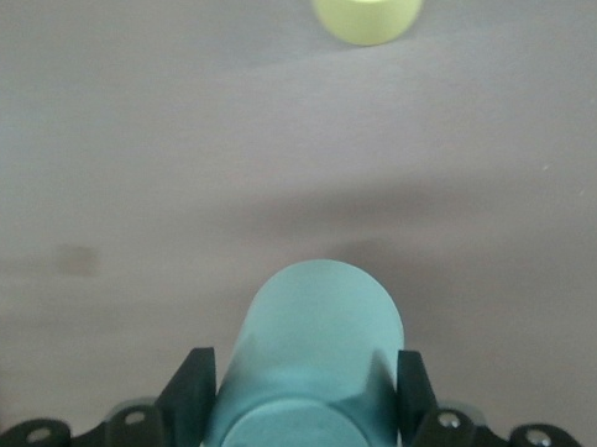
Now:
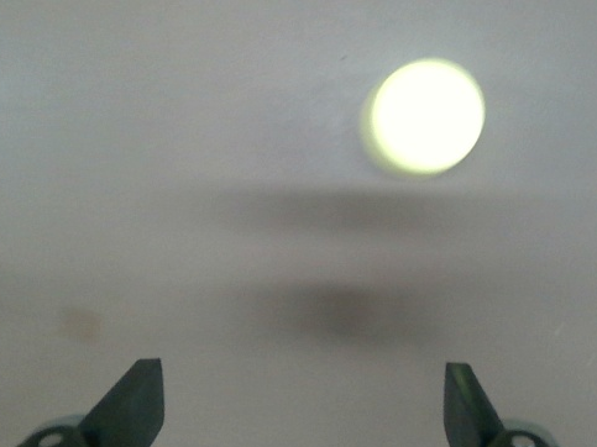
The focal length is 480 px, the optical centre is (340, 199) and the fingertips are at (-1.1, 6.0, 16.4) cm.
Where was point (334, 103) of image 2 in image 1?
out of view
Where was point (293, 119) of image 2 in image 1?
[248, 7]
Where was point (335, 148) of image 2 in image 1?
[294, 28]
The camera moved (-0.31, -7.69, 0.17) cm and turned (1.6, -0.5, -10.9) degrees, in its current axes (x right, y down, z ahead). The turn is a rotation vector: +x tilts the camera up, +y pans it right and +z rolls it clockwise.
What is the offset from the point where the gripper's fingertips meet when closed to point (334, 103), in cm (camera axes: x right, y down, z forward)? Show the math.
Match in image 1: out of view, so can't triangulate
Estimated depth ≈ 32.5 cm
Right of the camera = (x − centre x) × depth ÷ focal length = (334 − 340) × 32.5 ÷ 480 = -0.4 cm
Down from the camera = (y − centre y) × depth ÷ focal length = (103 − 199) × 32.5 ÷ 480 = -6.5 cm
Offset = (right, down, depth) − fingertips = (-0.4, -6.5, 32.5) − (-1.1, 6.0, 16.4) = (0.7, -12.5, 16.1) cm
If I closed now, would that point be between the fingertips? no
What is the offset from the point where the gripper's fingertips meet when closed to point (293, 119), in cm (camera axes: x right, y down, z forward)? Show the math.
Match in image 1: (248, 7)
Lens distortion: small
Corrected for the turn = (248, 7) rotated by (-1.6, 0.5, 10.9) degrees = (290, 9)
Shift in y = 9 − 119 = -110 px
Pixels from centre = 9 − 199 = -190 px
Depth = (focal length × move down − pixels from centre × move ahead) ÷ shift = (480 × (-7.69) − (-190) × 0.17) ÷ (-110) = (-3691.2 − (-32.3)) ÷ (-110) = -3658.9 ÷ (-110) = 33.3 cm
Right of the camera = (x − centre x) × depth ÷ focal length = (293 − 340) × 33.3 ÷ 480 = -3.3 cm
Down from the camera = (y − centre y) × depth ÷ focal length = (119 − 199) × 33.3 ÷ 480 = -5.5 cm
Offset = (right, down, depth) − fingertips = (-3.3, -5.5, 33.3) − (-1.1, 6.0, 16.4) = (-2.2, -11.5, 16.9) cm
If I closed now, would that point be between the fingertips? no
